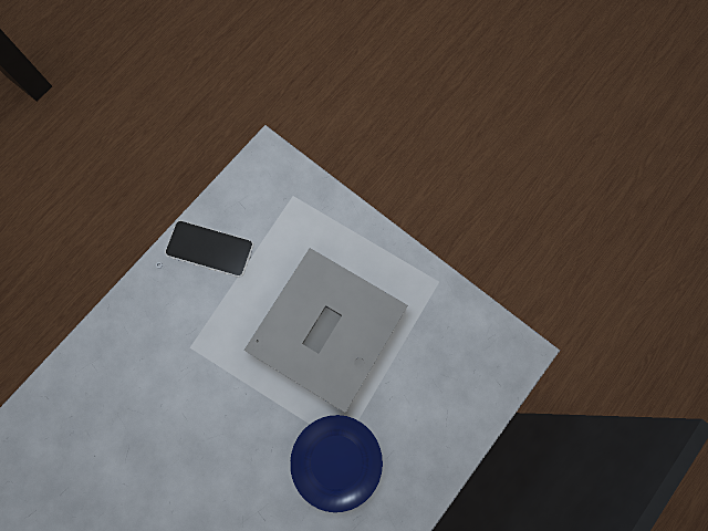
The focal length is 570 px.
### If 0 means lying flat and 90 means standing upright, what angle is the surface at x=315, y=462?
3°

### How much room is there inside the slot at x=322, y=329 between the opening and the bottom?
1.6 centimetres

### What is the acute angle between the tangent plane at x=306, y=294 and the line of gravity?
90°

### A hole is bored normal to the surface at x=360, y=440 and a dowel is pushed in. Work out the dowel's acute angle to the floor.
68°

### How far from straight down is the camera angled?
14°

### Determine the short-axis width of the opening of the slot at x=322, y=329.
3.2 centimetres

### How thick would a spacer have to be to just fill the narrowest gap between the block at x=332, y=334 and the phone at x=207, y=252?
7.7 centimetres

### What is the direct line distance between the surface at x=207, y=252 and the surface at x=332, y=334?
26.0 centimetres

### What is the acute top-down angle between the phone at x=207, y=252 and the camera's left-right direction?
16°

